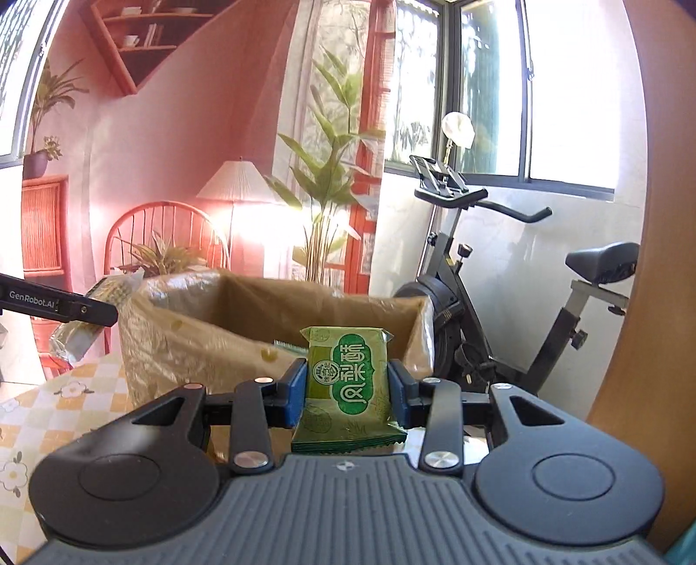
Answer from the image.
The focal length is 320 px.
Prompt: Please tell me the depth of the spot at <492, 99> as seen from the camera. Reply in plain English.
Response: The depth is 1402 millimetres.

Prompt: Between the spot at <429, 194> and the spot at <492, 99>, how far is it? Reply in plain English.
Response: That's roughly 1011 millimetres.

Prompt: Depth of the spot at <293, 335> from the viewer? Reply in plain English.
Response: Somewhere near 414 millimetres.

Prompt: I'd like to know the distance between the spot at <249, 26> and the spot at <446, 50>. Reply in plain English.
Response: 1343 millimetres or so.

Prompt: Which sits closer to the camera, the spot at <429, 194> or the spot at <446, 50>, in this frame? Reply in plain English.
Response: The spot at <429, 194> is nearer the lens.

Prompt: Give me the difference in range between the spot at <249, 26> and the spot at <159, 310>, the first being farther. Reply in plain English.
Response: That's about 493 millimetres.

